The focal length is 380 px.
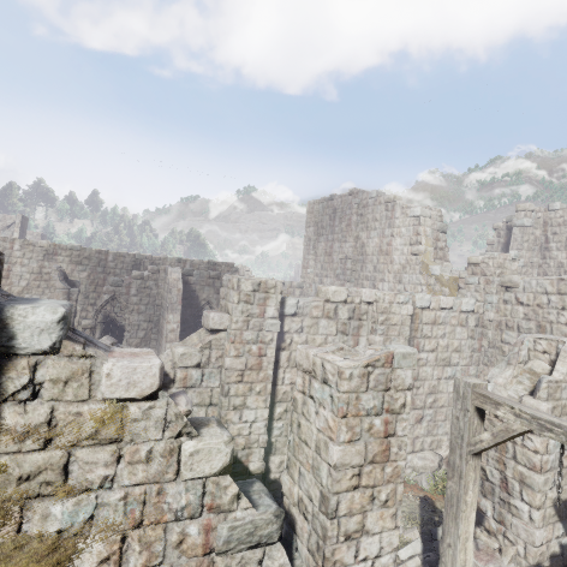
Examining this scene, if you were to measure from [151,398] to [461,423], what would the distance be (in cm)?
389

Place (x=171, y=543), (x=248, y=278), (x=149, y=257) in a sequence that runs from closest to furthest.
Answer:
(x=171, y=543) → (x=248, y=278) → (x=149, y=257)

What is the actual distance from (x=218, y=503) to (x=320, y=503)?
1.46 m

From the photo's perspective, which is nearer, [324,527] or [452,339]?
[324,527]

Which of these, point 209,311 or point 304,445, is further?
point 209,311

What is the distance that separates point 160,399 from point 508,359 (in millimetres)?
7817

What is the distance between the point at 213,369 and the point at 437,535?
6.78 metres

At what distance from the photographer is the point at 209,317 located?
9.91m

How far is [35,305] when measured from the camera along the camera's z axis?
397 centimetres

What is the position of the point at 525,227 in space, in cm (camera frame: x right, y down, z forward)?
(1417, -328, 2180)

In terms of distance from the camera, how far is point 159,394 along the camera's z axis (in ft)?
14.9

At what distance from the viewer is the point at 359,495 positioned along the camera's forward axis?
216 inches

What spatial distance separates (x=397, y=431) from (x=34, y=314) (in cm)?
487

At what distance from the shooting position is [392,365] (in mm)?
5618

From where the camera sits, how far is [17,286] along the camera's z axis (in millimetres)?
23200

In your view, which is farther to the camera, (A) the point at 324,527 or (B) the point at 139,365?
(A) the point at 324,527

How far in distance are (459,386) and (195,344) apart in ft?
22.0

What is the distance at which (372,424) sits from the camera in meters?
5.52

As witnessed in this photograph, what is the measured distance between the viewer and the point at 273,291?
33.5 feet

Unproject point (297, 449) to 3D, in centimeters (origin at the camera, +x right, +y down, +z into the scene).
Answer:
(23, 258, 618)

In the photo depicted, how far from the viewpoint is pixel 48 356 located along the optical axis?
13.3 ft

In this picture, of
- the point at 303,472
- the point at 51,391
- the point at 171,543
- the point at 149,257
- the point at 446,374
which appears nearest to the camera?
the point at 51,391

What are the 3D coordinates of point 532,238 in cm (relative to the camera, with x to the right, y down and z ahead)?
(1480, -268, 2215)
